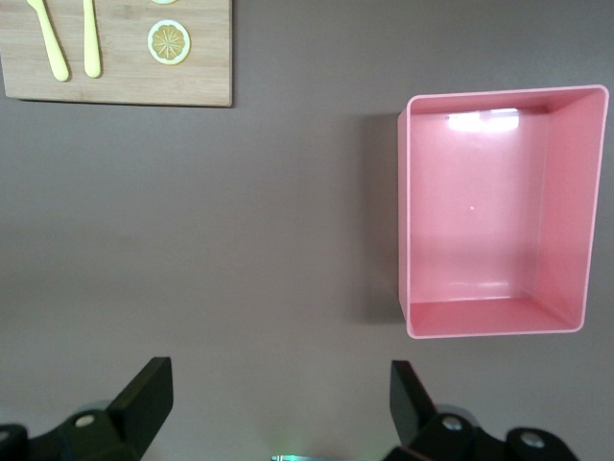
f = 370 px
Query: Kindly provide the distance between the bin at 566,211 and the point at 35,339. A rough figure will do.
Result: 34 inches
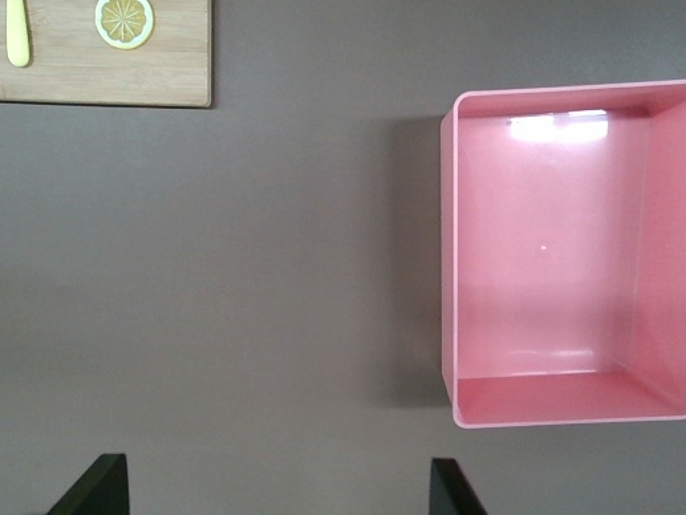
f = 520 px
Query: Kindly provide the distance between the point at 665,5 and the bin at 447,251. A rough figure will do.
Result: 13 inches
